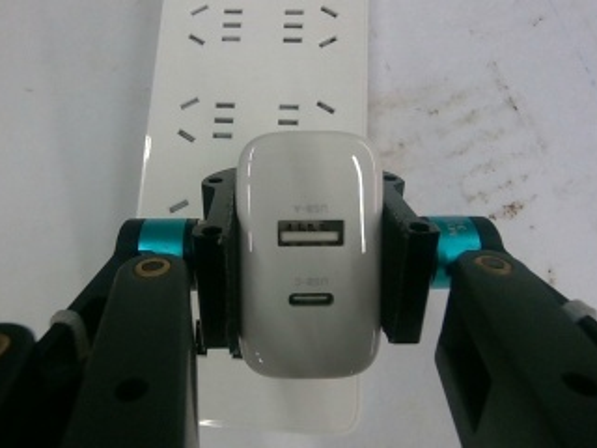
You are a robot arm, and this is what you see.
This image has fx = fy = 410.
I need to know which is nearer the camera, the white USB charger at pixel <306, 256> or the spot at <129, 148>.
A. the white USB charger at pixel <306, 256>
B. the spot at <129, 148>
A
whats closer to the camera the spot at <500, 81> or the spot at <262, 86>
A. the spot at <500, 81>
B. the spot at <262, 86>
B
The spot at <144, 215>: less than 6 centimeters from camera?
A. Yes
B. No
B
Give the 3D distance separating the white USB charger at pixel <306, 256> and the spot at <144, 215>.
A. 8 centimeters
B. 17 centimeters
A
